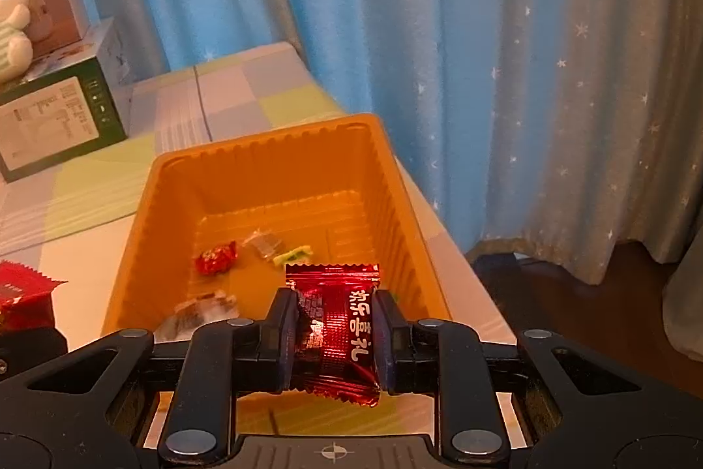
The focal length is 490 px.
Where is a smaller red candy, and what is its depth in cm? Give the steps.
Position in the image: (220, 258)
Edge pixels: (195, 267), (237, 253)
Span in pixels = √((237 - 195)² + (267 - 253)²) = 44 px
Actual span ≈ 3.8 cm
Depth = focal length · actual span / span in pixels = 490 · 3.8 / 44 = 42.3 cm
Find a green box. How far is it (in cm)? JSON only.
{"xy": [68, 108], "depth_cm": 58.2}
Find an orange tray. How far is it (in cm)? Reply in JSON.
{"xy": [321, 184], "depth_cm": 46.3}
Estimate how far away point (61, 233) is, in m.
0.482
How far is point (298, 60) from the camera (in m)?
0.762
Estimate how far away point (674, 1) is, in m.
0.761
